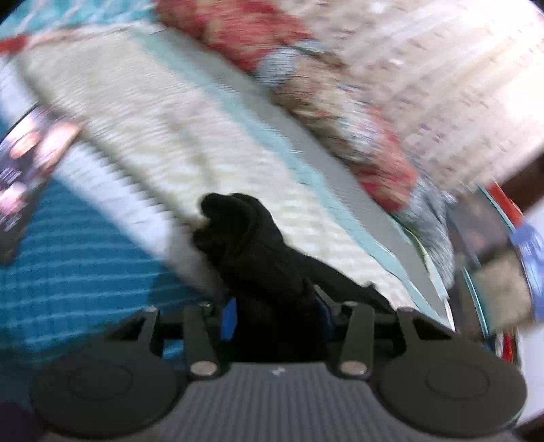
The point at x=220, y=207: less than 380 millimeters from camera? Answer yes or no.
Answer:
yes
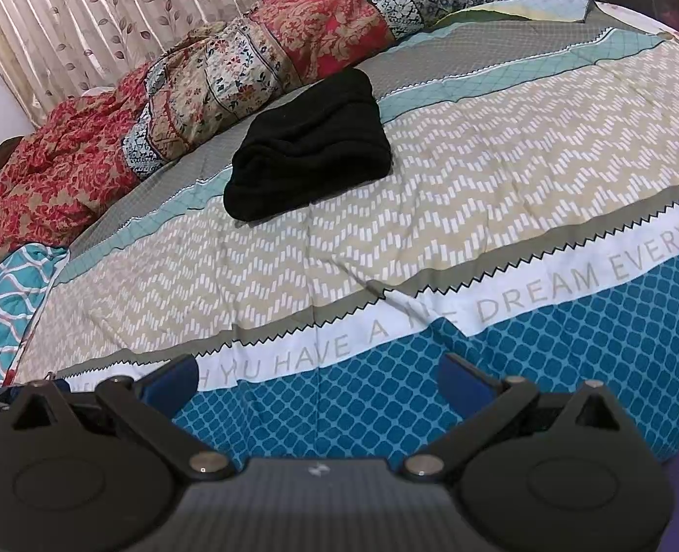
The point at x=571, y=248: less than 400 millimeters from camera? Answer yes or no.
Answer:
yes
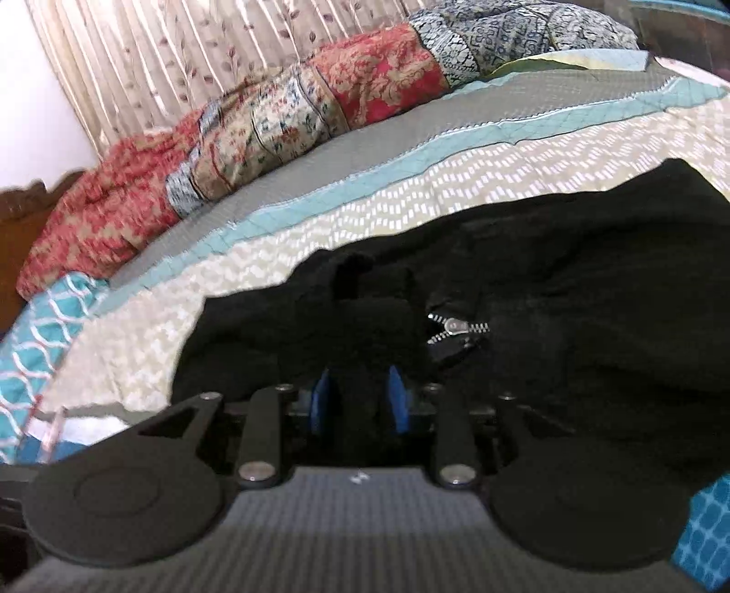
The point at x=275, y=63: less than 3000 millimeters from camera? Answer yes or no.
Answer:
yes
